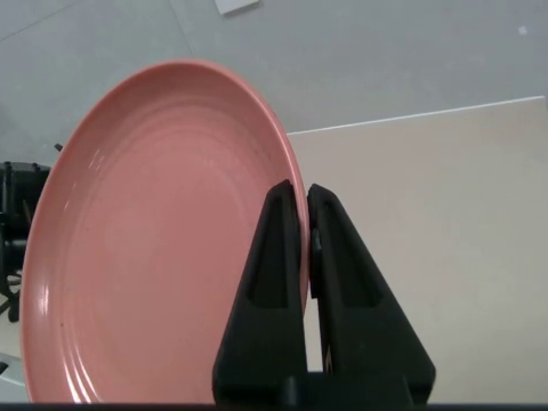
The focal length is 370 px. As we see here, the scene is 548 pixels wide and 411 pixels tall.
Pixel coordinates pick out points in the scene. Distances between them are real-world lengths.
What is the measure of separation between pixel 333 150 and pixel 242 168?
573mm

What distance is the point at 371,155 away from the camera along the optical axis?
63.8 centimetres

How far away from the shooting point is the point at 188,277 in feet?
0.511

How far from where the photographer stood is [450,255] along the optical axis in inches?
16.46

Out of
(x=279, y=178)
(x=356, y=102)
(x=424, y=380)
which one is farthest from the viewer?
(x=356, y=102)

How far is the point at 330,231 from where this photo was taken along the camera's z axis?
0.330ft

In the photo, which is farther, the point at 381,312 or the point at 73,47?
the point at 73,47

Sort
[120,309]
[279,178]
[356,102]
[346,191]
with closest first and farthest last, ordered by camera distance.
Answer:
[279,178] < [120,309] < [346,191] < [356,102]

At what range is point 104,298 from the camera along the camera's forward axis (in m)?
0.176

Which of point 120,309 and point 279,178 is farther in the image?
point 120,309

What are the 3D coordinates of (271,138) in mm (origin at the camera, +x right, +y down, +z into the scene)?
(-1, -23, 127)

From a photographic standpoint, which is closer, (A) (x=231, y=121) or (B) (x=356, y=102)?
(A) (x=231, y=121)

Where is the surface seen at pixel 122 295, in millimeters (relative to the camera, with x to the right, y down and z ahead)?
(-70, 42, 172)

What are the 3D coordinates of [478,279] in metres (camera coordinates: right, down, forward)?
(0.211, 0.076, 0.382)

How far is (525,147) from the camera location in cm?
51.7

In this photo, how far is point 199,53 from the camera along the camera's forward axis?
748 millimetres

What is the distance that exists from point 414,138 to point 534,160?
0.185 m

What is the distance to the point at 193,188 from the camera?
159 millimetres

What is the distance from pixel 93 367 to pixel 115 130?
10.9 cm

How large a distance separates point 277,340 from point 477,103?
70.2 centimetres

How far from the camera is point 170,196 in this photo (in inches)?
6.51

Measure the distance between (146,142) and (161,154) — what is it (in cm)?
1.0

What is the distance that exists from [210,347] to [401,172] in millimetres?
492
